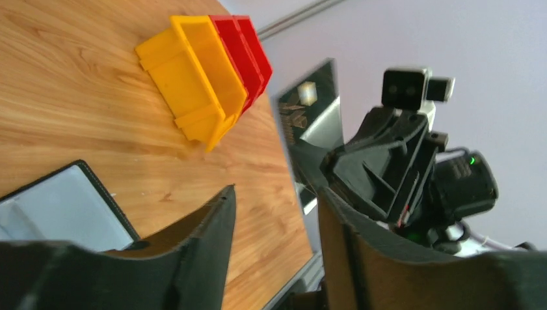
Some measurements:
[request] I need to know if the spot at pixel (241,152) is closer than 130 centimeters to the camera.
[reply] Yes.
[request] distance camera the spot at pixel (383,220)
(in cm) Just the number.
[reply] 22.5
[request] Camera-to-spot at pixel (65,184) range (cm)? Just the number.
[reply] 23.6
[request] How far do you reckon the spot at pixel (356,277) is from the spot at pixel (15,216) (cm)? Just the number.
[reply] 24.0
